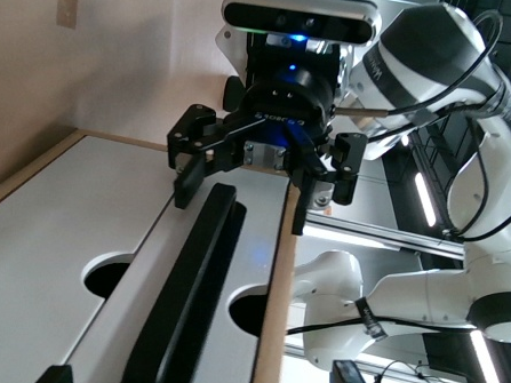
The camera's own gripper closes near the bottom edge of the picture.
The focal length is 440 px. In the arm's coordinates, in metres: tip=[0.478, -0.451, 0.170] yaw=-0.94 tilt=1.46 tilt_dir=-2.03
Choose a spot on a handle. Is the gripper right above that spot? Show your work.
Handle: pixel (178, 325)
Going straight down, the gripper lands at: (158, 360)
Gap right in the picture ≈ 0.015 m
Gap up in the picture ≈ -0.012 m, ignoring height (the point only appears above the landing spot because of the viewpoint)
Picture right, in the arm's axes = (cos(yaw), sin(yaw)) = (cos(-0.94), sin(-0.94)) = (0.590, -0.808)
Picture up, in the arm's axes = (-sin(yaw), cos(yaw)) = (0.808, 0.590)
Move = gap right × picture right + gap up × picture up = 0.015 × (0.590, -0.808) + (-0.012) × (0.808, 0.590) = (-0.001, -0.019) m
New position = tip + move = (0.478, -0.451) + (-0.001, -0.019) = (0.477, -0.470) m
Length of the move = √((-0.001)² + (-0.019)²) = 0.019 m
Lined up (within 0.02 m)? 0.019 < 0.02, so yes
